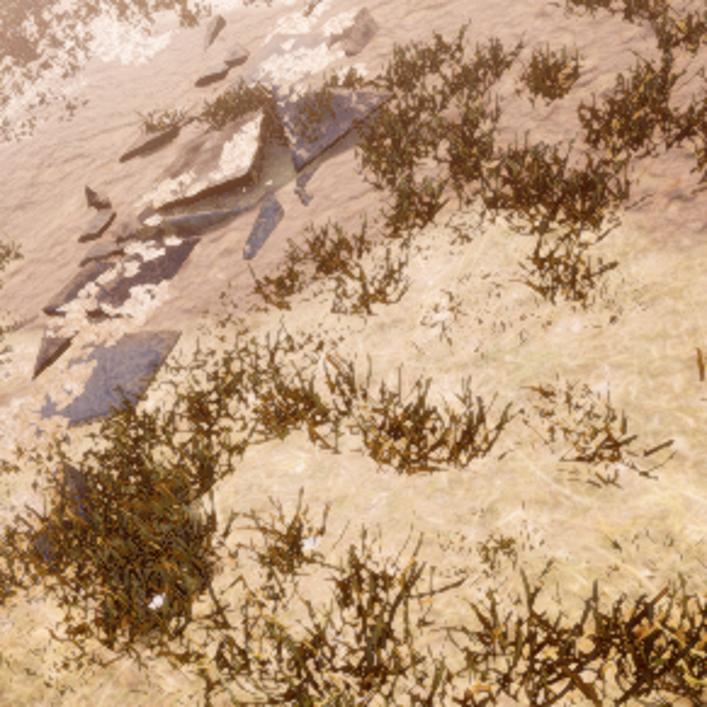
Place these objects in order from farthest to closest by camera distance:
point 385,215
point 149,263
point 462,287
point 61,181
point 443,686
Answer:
point 61,181
point 149,263
point 385,215
point 462,287
point 443,686

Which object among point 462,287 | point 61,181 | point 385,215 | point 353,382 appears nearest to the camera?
point 353,382

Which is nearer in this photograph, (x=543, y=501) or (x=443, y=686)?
(x=443, y=686)

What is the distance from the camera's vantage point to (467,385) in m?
6.89

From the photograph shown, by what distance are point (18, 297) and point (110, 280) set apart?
2.14 meters

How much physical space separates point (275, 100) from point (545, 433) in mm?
7810

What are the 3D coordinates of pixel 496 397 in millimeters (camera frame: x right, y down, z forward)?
(1273, 438, 7167)

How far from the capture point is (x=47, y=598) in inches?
253

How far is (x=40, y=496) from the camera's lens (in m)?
8.16

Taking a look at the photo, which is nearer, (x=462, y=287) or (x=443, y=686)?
(x=443, y=686)

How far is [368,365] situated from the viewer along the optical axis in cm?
809

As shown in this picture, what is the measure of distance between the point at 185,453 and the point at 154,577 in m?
1.31

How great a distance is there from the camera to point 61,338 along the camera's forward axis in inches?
415

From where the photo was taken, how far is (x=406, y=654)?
4.99 metres

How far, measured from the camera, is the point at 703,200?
8111mm

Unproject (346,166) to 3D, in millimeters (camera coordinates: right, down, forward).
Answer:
(-144, -2417, 11165)

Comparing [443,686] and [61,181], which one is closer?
[443,686]

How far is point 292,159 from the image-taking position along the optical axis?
38.0ft

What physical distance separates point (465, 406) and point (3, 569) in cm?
475

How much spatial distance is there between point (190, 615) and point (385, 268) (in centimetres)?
486

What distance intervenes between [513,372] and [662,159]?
3.12 meters

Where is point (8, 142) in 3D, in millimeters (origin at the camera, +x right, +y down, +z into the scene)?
(-7001, -4133, 16266)

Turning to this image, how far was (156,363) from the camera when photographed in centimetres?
939
